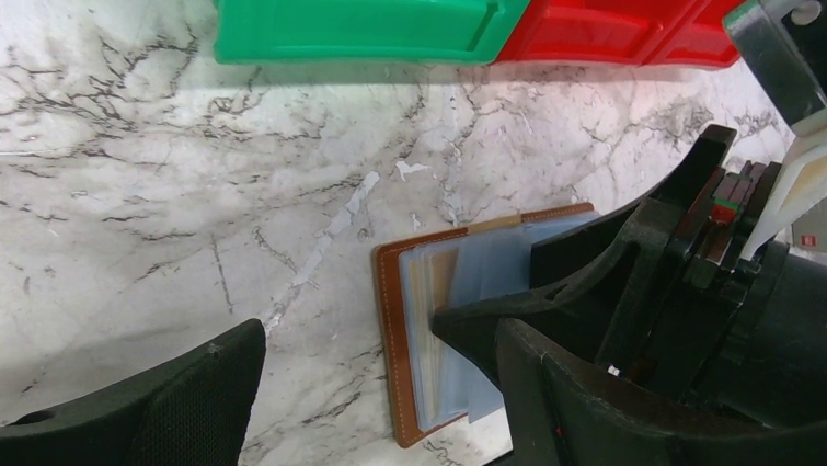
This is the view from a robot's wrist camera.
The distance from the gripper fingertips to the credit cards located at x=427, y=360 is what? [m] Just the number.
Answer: 0.097
